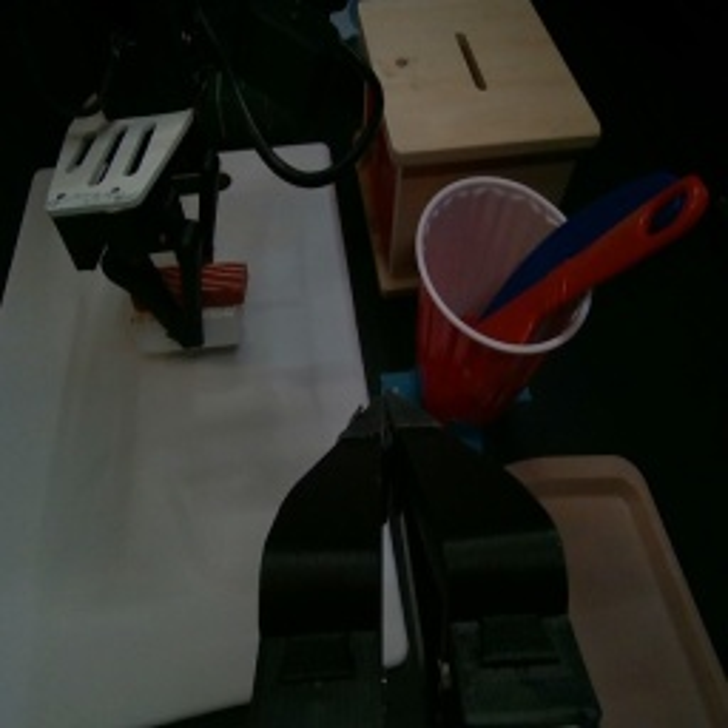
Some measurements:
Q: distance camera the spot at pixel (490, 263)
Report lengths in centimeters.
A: About 27.7 centimeters from the camera.
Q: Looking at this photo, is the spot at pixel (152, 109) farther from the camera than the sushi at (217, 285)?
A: no
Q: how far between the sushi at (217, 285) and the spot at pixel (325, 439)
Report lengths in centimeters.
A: They're about 10.0 centimeters apart.
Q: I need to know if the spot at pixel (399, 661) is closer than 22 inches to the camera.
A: yes
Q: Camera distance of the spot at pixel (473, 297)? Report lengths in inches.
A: About 11.4 inches.
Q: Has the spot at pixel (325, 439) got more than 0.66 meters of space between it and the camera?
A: no
